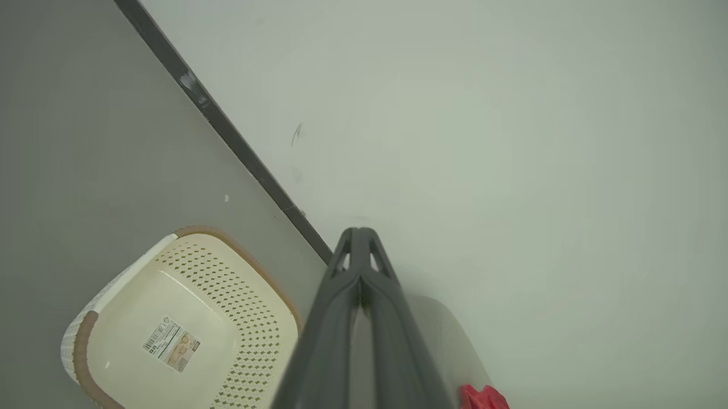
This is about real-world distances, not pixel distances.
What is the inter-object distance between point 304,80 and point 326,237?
423 mm

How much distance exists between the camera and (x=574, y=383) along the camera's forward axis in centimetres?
99.4

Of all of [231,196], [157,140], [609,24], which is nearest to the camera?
[609,24]

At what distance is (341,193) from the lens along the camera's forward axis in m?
0.679

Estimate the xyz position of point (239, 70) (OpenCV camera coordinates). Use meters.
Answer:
(-0.242, -0.253, 0.541)

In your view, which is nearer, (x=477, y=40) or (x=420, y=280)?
(x=477, y=40)

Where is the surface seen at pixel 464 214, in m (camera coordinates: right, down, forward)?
(0.233, 0.037, 0.639)

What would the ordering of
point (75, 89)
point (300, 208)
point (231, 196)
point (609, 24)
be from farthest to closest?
point (300, 208)
point (231, 196)
point (75, 89)
point (609, 24)

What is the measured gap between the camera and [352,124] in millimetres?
563

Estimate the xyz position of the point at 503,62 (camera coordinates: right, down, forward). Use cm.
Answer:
(22.4, -21.8, 43.8)

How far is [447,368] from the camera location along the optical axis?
1.768ft

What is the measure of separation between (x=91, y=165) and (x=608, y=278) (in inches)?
41.80

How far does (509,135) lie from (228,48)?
0.548 meters

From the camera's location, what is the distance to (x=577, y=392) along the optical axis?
40.57 inches

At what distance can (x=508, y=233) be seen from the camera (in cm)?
64.4

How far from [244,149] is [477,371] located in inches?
28.46

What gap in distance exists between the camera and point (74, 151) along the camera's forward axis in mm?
390

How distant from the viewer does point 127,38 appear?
19.76 inches

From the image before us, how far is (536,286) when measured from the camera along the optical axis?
2.392 feet

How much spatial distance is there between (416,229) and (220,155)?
19.24 inches

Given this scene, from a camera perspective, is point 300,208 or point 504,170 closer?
point 504,170

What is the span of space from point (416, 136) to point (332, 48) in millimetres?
220
